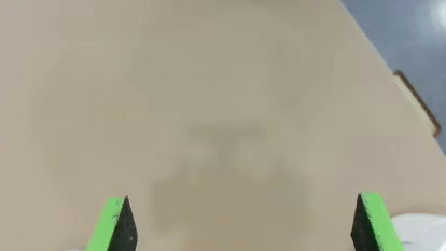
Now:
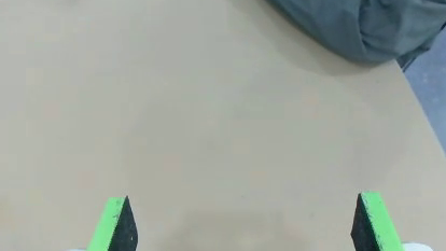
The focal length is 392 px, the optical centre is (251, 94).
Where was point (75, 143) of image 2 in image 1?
out of view
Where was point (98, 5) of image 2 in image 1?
out of view
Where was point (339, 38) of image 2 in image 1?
out of view
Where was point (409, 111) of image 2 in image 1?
[337, 20]
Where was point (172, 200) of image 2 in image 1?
[87, 172]
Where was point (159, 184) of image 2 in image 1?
[71, 157]
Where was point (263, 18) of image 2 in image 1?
out of view
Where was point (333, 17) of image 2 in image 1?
out of view
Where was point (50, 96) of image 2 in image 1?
out of view
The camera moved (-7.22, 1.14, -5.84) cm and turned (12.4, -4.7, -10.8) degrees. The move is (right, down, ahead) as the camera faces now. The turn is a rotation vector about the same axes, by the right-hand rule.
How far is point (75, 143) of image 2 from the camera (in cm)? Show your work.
Match in image 1: out of view, so can't triangulate
Depth ≈ 44.4 cm
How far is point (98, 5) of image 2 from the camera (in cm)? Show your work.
Match in image 1: out of view, so can't triangulate
Depth ≈ 52.1 cm
